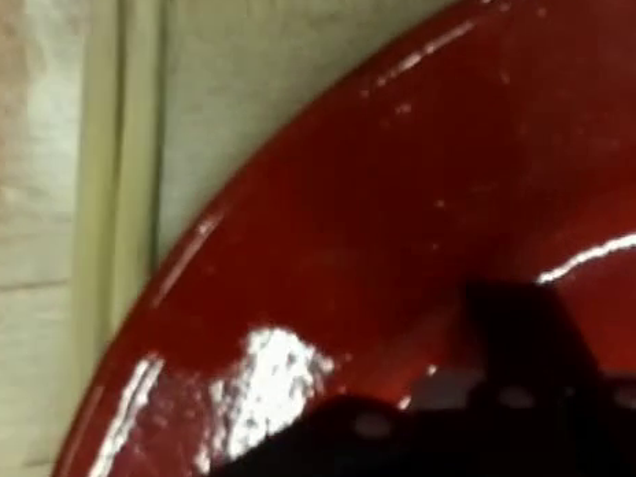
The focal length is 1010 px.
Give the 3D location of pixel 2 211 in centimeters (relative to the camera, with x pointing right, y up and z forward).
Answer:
(-5.3, 0.4, 16.9)

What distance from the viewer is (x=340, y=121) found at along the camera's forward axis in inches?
6.05

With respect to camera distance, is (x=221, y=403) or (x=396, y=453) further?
(x=221, y=403)

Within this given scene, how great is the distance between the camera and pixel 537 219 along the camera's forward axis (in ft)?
0.534

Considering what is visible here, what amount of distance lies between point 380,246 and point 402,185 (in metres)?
0.010

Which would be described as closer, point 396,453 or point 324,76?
point 396,453

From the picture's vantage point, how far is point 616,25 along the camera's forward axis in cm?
15.5

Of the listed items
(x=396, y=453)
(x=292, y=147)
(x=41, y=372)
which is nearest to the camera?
(x=396, y=453)

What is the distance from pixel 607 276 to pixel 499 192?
0.024 meters

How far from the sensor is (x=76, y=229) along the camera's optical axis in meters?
0.168

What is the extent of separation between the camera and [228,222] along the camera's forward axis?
0.506ft

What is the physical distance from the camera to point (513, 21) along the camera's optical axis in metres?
0.153

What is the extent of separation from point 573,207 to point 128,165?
7.3 cm

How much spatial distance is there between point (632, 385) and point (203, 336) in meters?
0.065

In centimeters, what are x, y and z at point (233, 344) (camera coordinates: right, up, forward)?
(-1.3, -1.7, 15.8)

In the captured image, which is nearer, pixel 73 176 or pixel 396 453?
pixel 396 453

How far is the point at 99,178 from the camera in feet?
0.543

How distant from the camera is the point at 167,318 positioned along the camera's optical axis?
15.5 centimetres

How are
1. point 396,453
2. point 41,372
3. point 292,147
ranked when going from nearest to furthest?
point 396,453
point 292,147
point 41,372

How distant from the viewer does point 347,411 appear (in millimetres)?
119

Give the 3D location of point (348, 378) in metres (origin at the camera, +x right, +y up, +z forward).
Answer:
(0.005, -0.023, 0.162)

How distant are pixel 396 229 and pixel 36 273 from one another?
2.43 inches
